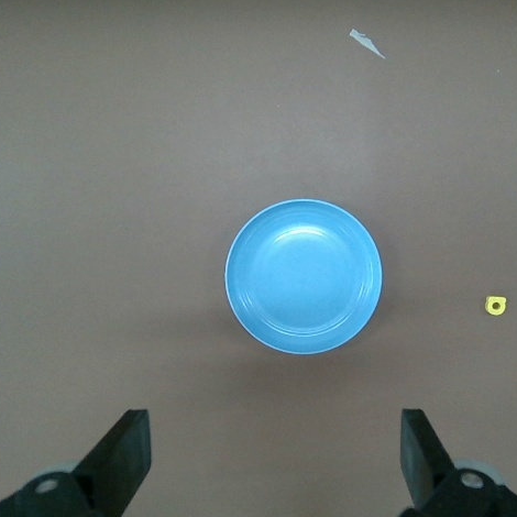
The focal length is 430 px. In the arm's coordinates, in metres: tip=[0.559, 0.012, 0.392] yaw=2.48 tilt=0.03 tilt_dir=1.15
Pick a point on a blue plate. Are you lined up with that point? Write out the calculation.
Blue plate: at (304, 261)
Going straight down, the gripper lands at: (293, 269)
Error right in the image ~ 0.013 m
Error up in the image ~ 0.011 m
Image right, in the arm's axes = (cos(yaw), sin(yaw)) = (cos(2.48), sin(2.48)) = (-0.789, 0.614)
Image up, in the arm's axes = (-sin(yaw), cos(yaw)) = (-0.614, -0.789)
Move = error right * image right + error up * image up = 0.013 * (-0.789, 0.614) + 0.011 * (-0.614, -0.789) = (-0.017, -0.001) m
Target = tip + move = (0.559, 0.012) + (-0.017, -0.001) = (0.542, 0.011) m
Distance to move = sqrt((-0.017)**2 + (-0.001)**2) = 0.017 m
Lined up (within 0.02 m)? 0.017 < 0.02, so yes
